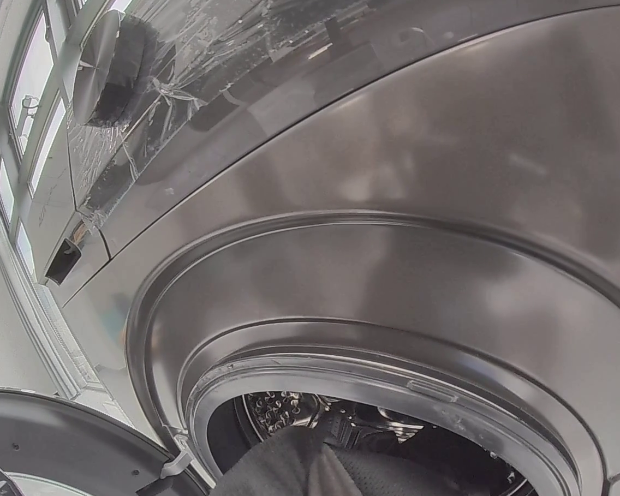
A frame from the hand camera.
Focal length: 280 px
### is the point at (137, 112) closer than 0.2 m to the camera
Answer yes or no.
yes

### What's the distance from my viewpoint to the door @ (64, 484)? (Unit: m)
~0.160 m

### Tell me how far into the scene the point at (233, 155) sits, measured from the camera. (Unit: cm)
~10.7 cm

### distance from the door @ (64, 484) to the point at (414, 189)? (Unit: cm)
~38.0 cm

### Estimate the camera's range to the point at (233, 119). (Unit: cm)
~10.1 cm

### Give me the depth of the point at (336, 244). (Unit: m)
~0.110 m

